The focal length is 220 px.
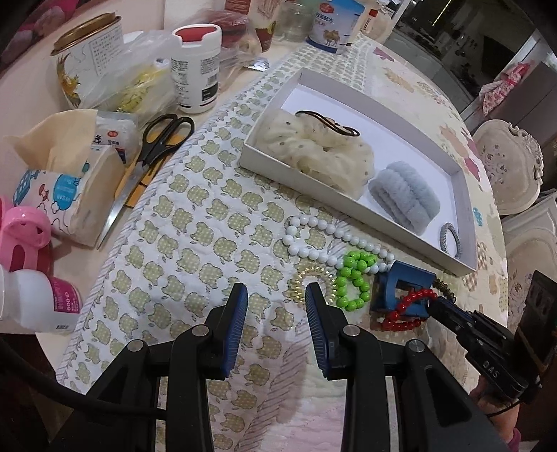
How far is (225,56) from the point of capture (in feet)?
0.800

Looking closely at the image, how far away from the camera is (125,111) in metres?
0.170

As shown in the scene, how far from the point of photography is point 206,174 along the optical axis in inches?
7.67

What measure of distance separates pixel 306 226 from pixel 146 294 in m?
0.154

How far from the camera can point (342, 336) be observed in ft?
0.242

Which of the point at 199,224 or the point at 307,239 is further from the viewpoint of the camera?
the point at 307,239

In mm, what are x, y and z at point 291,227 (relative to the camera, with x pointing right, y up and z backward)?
(11, -2, -194)

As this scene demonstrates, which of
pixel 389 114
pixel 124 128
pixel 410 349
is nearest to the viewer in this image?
pixel 410 349

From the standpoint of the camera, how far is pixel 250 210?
196mm

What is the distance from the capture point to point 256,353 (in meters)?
0.153

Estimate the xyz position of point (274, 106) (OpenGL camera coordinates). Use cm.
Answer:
(-0.4, 14.3, -23.6)

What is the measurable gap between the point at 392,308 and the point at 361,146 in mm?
178

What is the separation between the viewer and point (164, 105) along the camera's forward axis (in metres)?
0.203

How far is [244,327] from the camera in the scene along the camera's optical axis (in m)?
0.158

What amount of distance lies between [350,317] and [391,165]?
169 millimetres

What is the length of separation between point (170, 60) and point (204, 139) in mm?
105

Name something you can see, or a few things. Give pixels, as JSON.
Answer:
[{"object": "gold coil tie", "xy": [309, 281]}, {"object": "tin", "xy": [86, 64]}, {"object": "pink cup", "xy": [20, 232]}, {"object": "tissue pack", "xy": [66, 193]}]

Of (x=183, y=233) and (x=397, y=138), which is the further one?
(x=397, y=138)
